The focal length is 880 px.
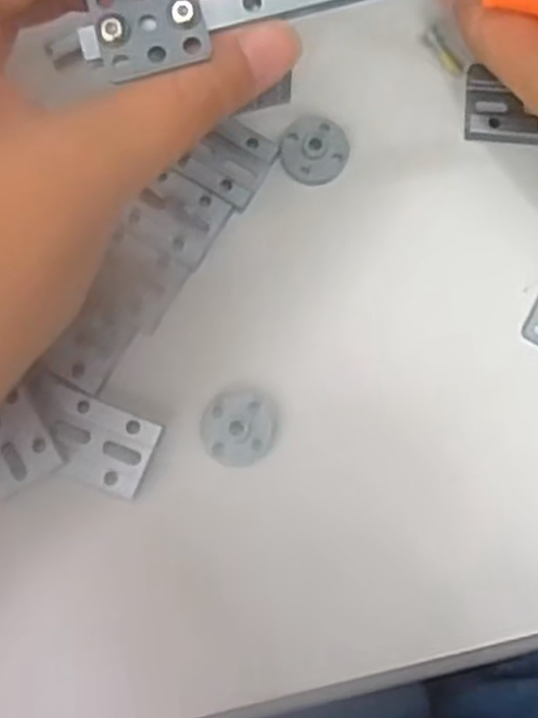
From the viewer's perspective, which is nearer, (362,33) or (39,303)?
(39,303)

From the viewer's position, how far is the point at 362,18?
0.282 meters

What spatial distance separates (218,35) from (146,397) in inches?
4.62

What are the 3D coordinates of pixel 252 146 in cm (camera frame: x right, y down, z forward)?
(-0.5, -6.8, 27.3)

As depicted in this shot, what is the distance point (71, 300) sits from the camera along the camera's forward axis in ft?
0.653

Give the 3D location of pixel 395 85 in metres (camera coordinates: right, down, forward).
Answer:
(0.042, -0.092, 0.285)

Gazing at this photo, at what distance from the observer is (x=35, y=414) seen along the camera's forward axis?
25.8 centimetres

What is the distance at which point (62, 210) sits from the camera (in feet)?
0.609

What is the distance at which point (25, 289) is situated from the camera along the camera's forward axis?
19.2 cm

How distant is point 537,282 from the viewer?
10.90 inches

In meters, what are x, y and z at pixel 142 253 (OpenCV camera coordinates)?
(-0.038, -0.033, 0.269)

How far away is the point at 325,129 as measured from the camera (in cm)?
27.6

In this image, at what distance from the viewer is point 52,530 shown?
0.897 ft

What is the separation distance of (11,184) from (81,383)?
0.094 meters

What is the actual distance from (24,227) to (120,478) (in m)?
0.099

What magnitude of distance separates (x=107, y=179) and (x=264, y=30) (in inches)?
2.05

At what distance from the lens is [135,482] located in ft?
0.861

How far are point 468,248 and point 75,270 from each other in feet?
0.452

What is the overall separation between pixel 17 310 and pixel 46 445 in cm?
7.4
